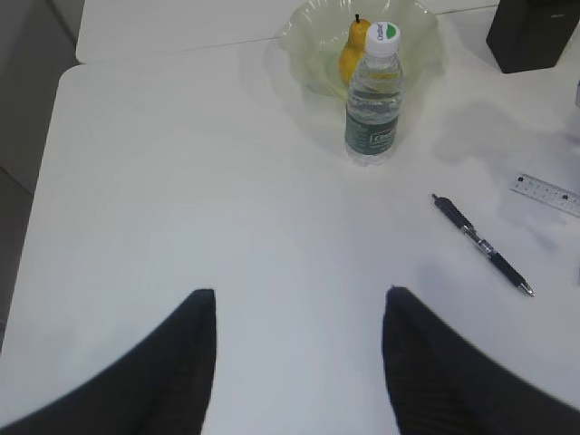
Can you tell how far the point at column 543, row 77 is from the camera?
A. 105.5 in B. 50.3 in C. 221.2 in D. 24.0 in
D
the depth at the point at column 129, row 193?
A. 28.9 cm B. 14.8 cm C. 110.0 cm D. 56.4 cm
D
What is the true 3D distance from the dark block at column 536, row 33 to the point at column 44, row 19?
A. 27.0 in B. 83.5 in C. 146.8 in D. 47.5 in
D
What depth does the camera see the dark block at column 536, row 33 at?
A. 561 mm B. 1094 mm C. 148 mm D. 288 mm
A
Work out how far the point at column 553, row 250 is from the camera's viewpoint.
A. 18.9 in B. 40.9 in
A
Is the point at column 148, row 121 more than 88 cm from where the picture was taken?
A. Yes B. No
B
